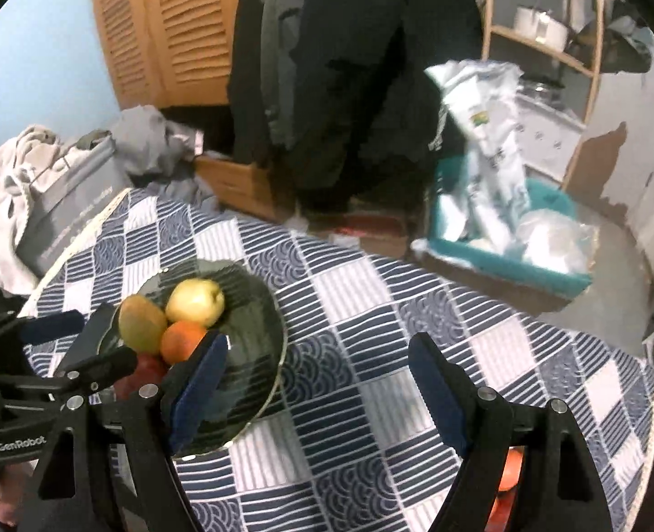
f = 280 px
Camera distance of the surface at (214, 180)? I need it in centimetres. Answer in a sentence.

The distance between the camera and the surface at (214, 180) comes out to 87.7 cm.

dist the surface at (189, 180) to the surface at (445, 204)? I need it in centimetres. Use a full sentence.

Taking depth into account, the surface at (189, 180) and the surface at (445, 204) are 79.0 cm apart.

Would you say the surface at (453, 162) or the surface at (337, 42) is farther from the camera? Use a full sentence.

Of the surface at (453, 162) and the surface at (337, 42), the more distant from the viewpoint is the surface at (453, 162).

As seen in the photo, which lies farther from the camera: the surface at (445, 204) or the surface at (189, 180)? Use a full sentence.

Checking the surface at (445, 204) against the surface at (189, 180), the farther from the camera turns out to be the surface at (189, 180).

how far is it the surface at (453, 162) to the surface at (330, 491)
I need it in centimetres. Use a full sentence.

From the surface at (453, 162) to the surface at (330, 491) it is 59.4 cm.

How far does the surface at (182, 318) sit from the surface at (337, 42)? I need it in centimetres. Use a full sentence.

The distance from the surface at (337, 42) to the surface at (182, 318) is 45.0 cm.

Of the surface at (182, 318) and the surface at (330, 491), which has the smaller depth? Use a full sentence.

Of the surface at (182, 318) and the surface at (330, 491), the one in front from the camera's view is the surface at (330, 491).

